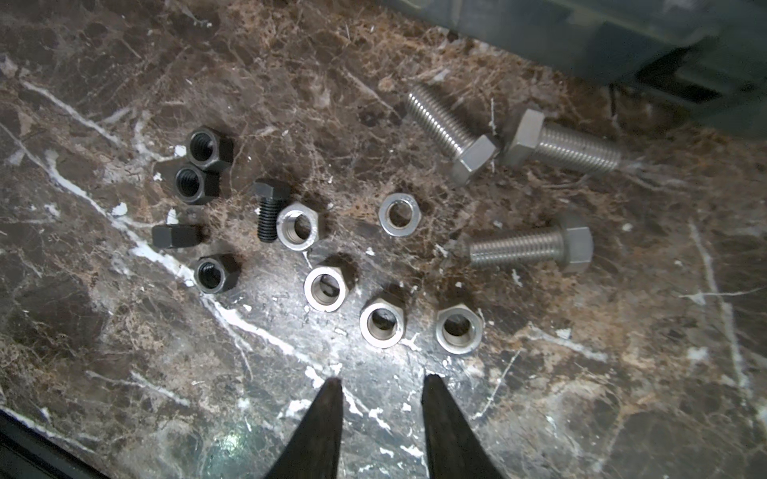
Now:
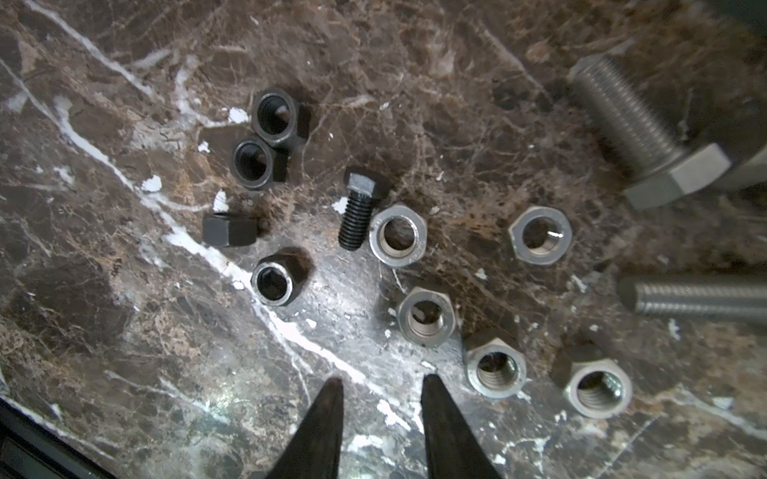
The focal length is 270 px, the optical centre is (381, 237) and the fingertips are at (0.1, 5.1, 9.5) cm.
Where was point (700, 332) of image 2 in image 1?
[535, 278]
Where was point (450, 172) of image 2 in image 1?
[337, 176]
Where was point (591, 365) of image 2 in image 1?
[448, 311]
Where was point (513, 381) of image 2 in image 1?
[393, 332]
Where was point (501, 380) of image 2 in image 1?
[389, 334]
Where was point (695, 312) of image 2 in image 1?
[511, 260]
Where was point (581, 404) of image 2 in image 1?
[448, 344]
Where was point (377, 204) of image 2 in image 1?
[284, 205]
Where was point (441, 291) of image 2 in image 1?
[335, 267]
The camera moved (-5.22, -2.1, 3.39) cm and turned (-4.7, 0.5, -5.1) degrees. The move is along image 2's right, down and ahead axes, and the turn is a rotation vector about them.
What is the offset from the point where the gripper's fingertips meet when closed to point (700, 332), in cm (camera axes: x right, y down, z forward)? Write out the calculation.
Match in image 1: (535, 278)
Lens distortion: small
Without the rotation = (535, 278) rotated by (4.7, -0.5, 5.1) degrees = (527, 269)
Shift in x = 527 - 700 = -173 px
Pixels from centre = 527 - 381 = 146 px
Depth = (focal length * move right - pixels from centre * move ahead) / shift = (270 * (-5.22) - 146 * 3.39) / (-173) = (-1409.4 - 494.94) / (-173) = -1904.34 / (-173) = 11.0 cm
Right of the camera: about 13.0 cm
Down from the camera: about 3.6 cm
Offset = (right, down, depth) - fingertips = (13.0, 3.6, 11.0) - (0.1, 5.1, 9.5) = (12.9, -1.5, 1.5) cm
Is that point where the fingertips would close? no
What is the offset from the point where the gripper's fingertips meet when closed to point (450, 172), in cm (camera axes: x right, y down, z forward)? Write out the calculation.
Match in image 1: (337, 176)
Lens distortion: small
Without the rotation = (337, 176) rotated by (4.7, -0.5, 5.1) degrees = (340, 148)
Shift in x = 340 - 450 = -110 px
Pixels from centre = 340 - 381 = -41 px
Depth = (focal length * move right - pixels from centre * move ahead) / shift = (270 * (-5.22) - (-41) * 3.39) / (-110) = (-1409.4 - (-138.99)) / (-110) = -1270.41 / (-110) = 11.5 cm
Right of the camera: about 2.9 cm
Down from the camera: about -2.6 cm
Offset = (right, down, depth) - fingertips = (2.9, -2.6, 11.5) - (0.1, 5.1, 9.5) = (2.8, -7.7, 2.0) cm
Is that point where the fingertips would close? no
